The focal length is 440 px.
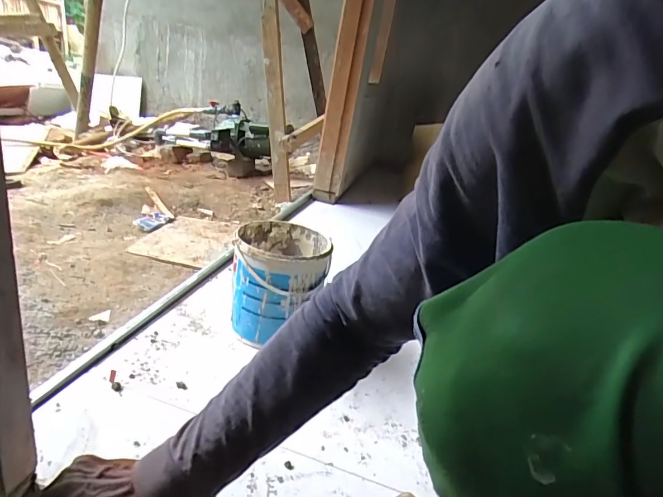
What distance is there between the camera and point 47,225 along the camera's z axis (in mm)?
1289

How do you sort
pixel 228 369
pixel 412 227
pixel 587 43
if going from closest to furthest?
pixel 587 43
pixel 412 227
pixel 228 369

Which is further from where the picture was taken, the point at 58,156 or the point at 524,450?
the point at 58,156

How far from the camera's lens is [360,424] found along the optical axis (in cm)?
67.6

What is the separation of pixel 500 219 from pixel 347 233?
1336mm

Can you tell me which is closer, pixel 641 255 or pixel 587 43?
pixel 641 255

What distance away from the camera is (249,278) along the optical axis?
0.764 m

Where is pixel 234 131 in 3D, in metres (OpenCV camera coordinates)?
(-0.486, -0.586, 2.178)

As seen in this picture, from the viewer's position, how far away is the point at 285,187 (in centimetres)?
187.6

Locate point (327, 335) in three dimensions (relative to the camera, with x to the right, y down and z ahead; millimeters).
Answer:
(-5, 80, 407)

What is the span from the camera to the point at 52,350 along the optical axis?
80.2 cm

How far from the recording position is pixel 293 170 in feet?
8.082

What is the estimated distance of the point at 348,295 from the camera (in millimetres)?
387

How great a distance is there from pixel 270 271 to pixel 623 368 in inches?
24.88

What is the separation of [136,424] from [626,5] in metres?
0.654

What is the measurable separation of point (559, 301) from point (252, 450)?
34.6 centimetres

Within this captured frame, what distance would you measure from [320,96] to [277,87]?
0.515m

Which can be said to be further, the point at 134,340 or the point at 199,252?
the point at 199,252

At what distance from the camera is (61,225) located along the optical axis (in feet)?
4.319

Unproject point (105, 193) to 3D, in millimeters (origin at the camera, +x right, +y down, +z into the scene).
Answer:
(-831, -202, 1562)

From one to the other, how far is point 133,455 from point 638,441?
22.81 inches

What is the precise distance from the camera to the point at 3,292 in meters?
0.356

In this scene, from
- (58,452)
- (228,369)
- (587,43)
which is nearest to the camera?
(587,43)
